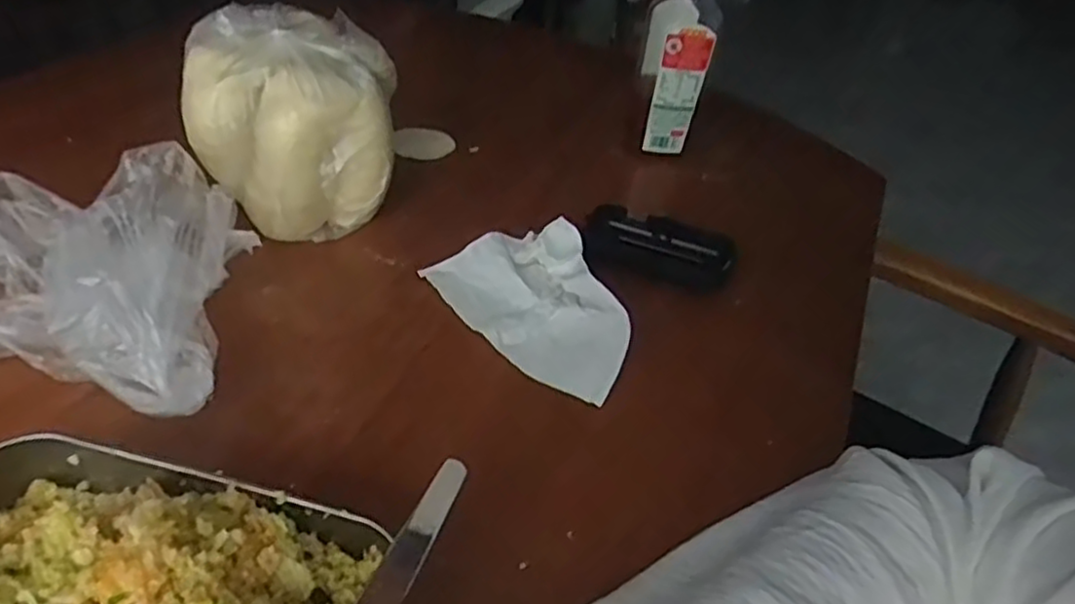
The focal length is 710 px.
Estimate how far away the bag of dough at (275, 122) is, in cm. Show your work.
Endpoints: (285, 4), (285, 242)
Actual span ≈ 17.3 cm
Span in the image = 242 - 4 = 238 px
Distance = focal length × actual span / span in the image = 710 × 17.3 / 238 = 51.6 cm
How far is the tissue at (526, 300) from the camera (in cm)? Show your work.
Endpoints: (454, 255), (603, 404)
Actual span ≈ 13.7 cm
Span in the image = √((603 - 454)² + (404 - 255)²) = 211 px
Distance = focal length × actual span / span in the image = 710 × 13.7 / 211 = 46.1 cm
